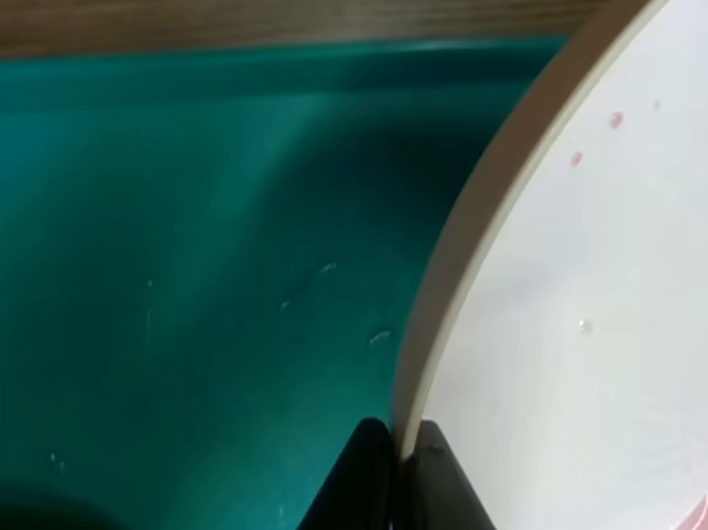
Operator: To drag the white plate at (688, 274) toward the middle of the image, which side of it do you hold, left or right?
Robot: left
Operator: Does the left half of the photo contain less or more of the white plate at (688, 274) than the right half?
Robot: less
